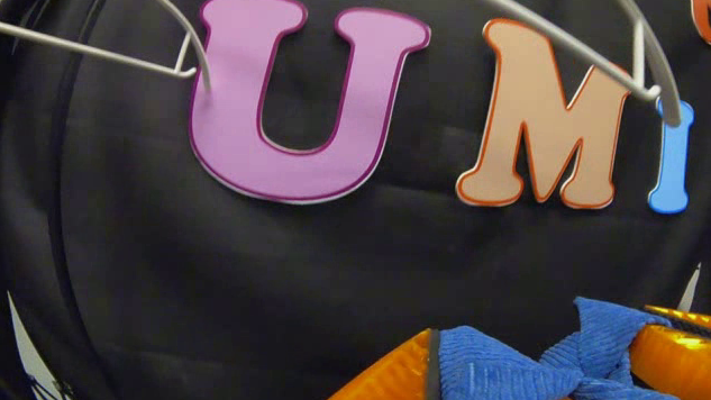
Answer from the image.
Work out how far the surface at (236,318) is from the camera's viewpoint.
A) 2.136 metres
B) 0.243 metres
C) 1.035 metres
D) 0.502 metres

D

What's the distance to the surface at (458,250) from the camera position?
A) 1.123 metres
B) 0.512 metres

B

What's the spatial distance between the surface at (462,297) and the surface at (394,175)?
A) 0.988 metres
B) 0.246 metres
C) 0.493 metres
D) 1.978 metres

B

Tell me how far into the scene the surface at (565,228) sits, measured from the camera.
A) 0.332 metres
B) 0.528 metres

B

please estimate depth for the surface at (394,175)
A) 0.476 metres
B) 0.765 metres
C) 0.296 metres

A

